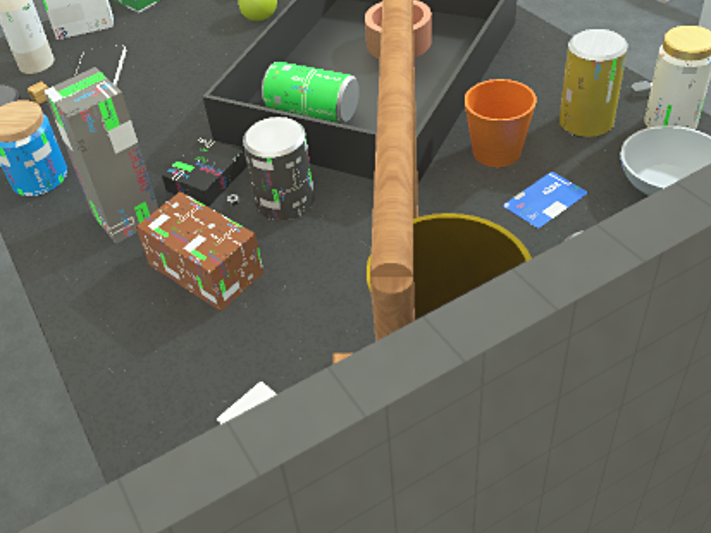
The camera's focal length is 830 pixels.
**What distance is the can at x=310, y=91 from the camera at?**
1105 millimeters

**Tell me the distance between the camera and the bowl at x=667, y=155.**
1038 millimeters

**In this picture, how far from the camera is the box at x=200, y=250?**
904 millimeters

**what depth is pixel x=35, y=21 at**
1253 millimeters

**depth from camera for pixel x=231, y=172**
1069 millimeters

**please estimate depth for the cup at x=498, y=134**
1013 millimeters

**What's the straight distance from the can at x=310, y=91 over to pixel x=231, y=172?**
156 millimeters

